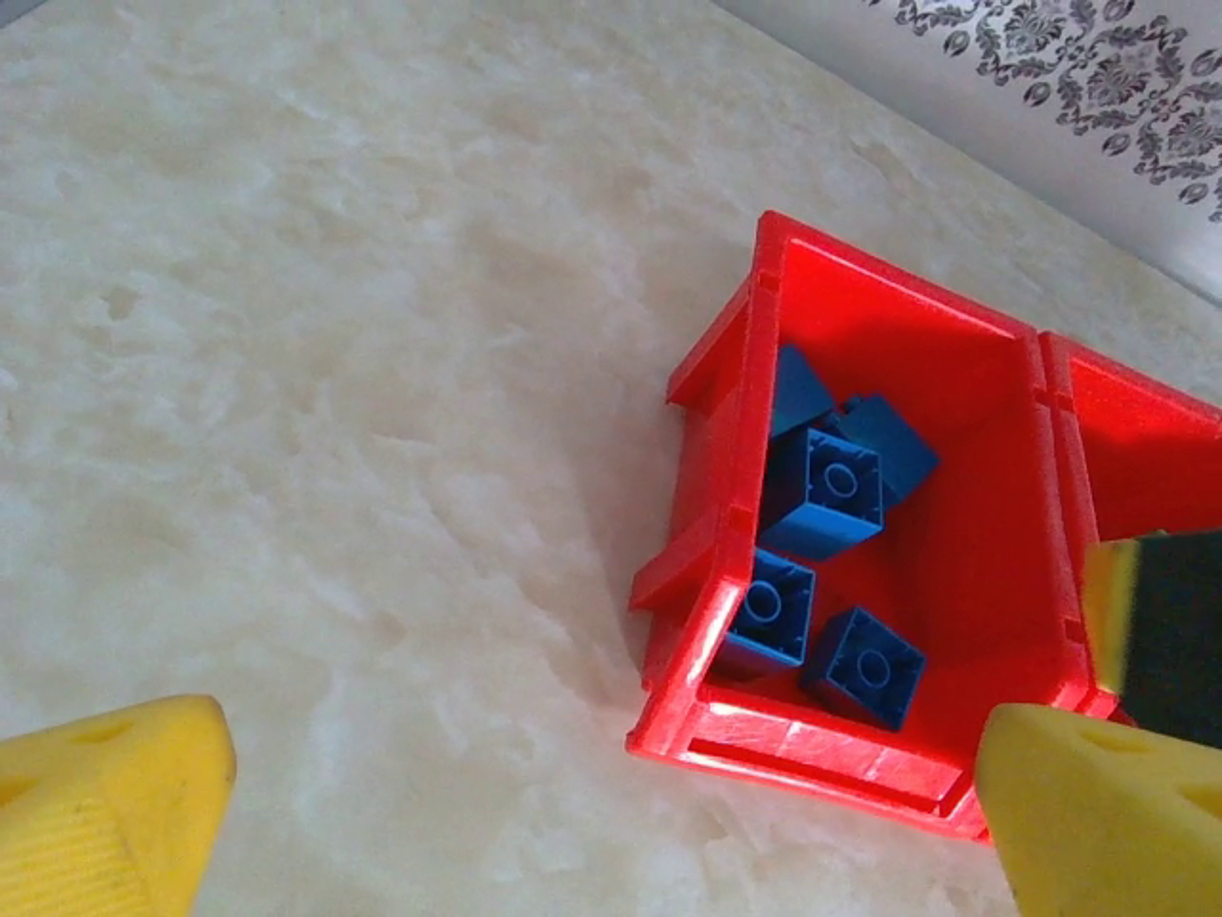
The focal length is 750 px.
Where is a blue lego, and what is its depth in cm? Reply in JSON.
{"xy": [863, 669], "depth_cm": 26.8}
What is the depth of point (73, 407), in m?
0.235
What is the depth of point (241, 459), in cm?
24.6
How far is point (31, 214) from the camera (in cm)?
25.9
